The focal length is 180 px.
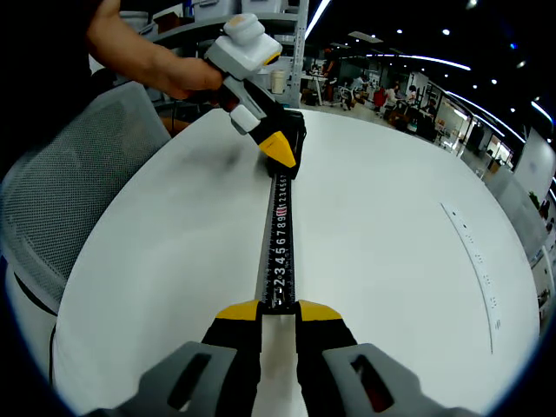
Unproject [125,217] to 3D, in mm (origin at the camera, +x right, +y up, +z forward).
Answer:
(-211, -2, 181)

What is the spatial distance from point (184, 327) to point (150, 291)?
49 mm

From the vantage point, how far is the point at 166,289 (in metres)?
0.13

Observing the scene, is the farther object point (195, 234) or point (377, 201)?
point (377, 201)

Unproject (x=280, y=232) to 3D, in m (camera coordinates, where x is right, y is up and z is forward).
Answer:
(-0.002, -0.016, 0.171)

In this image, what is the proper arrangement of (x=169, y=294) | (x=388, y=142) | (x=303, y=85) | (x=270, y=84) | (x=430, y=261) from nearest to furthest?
(x=169, y=294)
(x=430, y=261)
(x=388, y=142)
(x=270, y=84)
(x=303, y=85)

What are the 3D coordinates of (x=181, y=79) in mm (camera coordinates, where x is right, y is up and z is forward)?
(-108, 146, 133)

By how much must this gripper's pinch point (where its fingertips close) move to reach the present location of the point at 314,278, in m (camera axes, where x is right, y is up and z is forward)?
(0.025, 0.006, 0.028)

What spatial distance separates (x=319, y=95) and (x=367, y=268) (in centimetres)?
442.4

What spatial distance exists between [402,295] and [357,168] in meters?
0.23

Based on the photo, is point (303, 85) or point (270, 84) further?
point (303, 85)

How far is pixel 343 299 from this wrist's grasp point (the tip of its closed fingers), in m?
0.05

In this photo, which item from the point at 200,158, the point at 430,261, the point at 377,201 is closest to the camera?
the point at 430,261

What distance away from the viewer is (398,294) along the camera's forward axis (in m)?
0.14

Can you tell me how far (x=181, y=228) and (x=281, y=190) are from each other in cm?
12.5

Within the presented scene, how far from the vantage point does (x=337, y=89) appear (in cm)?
347.8

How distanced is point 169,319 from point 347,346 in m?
0.14

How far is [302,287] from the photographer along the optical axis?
147 millimetres

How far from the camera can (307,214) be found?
210mm

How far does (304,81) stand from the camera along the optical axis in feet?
11.27

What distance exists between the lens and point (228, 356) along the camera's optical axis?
0.05 m

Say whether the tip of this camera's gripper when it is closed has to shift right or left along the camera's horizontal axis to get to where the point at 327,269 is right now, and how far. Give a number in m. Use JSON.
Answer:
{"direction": "right", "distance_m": 0.038}

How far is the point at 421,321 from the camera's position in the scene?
117mm

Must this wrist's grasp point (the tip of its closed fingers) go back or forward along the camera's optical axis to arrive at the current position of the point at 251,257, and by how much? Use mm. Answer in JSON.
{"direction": "forward", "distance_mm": 39}

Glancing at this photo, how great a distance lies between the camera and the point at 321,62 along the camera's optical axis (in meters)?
3.37

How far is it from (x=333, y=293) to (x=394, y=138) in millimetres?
565

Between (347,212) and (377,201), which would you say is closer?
(347,212)
